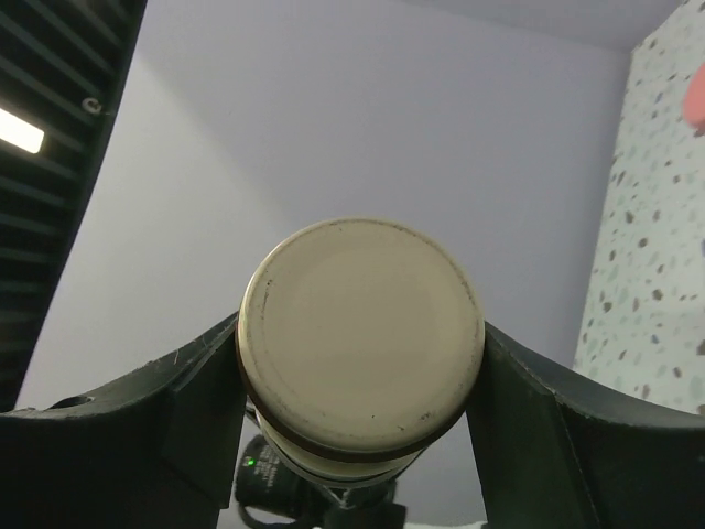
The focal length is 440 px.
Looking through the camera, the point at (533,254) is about 29.7 in away.
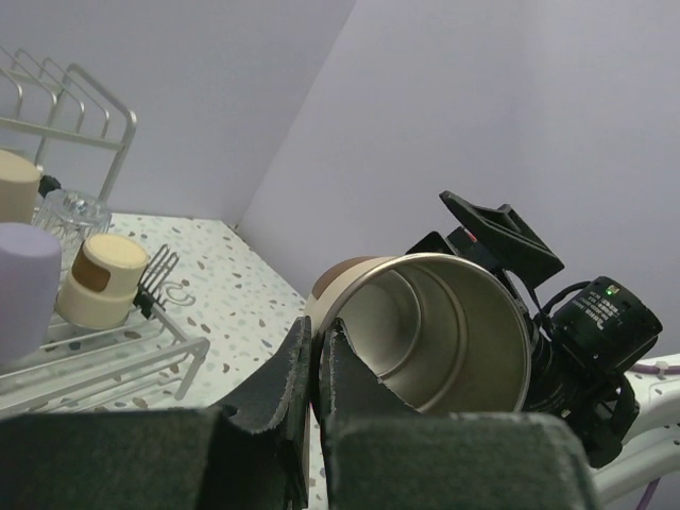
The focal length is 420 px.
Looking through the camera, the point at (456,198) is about 8.7 in away.
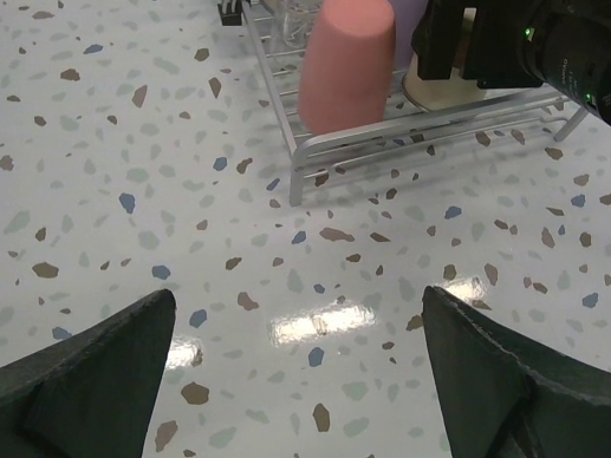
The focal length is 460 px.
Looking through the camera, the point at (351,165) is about 17.4 in away.
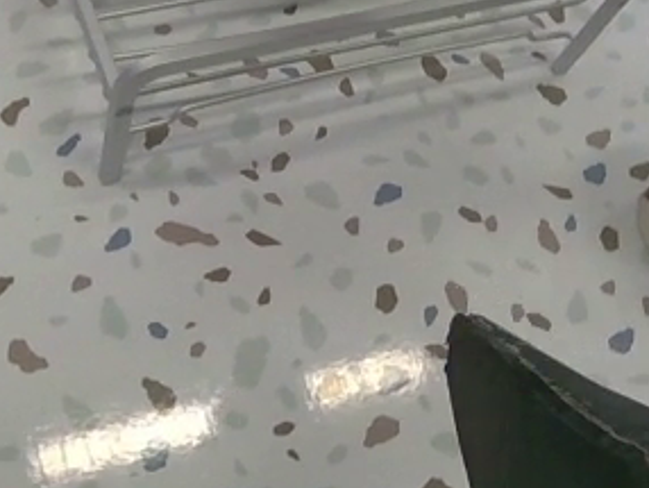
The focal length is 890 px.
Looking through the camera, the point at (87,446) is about 15.1 in away.
